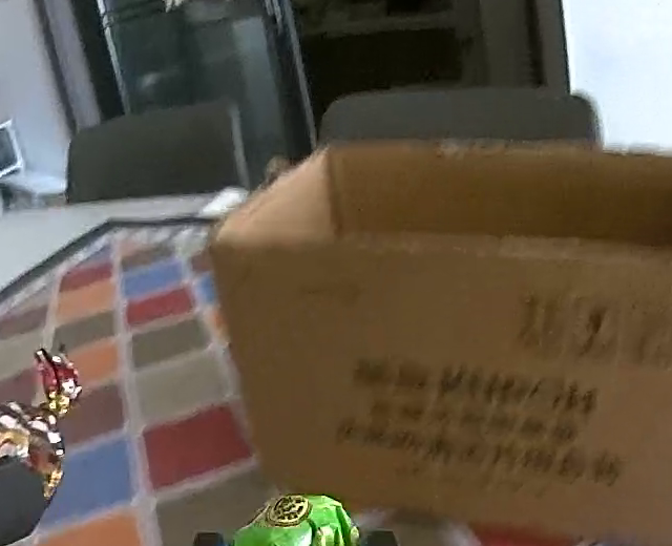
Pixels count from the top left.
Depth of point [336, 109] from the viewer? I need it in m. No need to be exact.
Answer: Looking through the camera, point [336, 109] is about 0.84 m away.
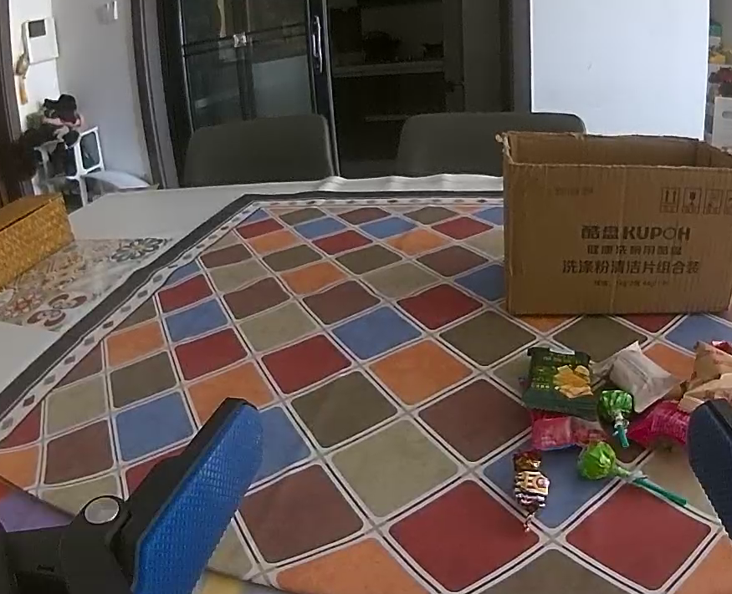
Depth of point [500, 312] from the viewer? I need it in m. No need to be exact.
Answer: Looking through the camera, point [500, 312] is about 0.49 m away.
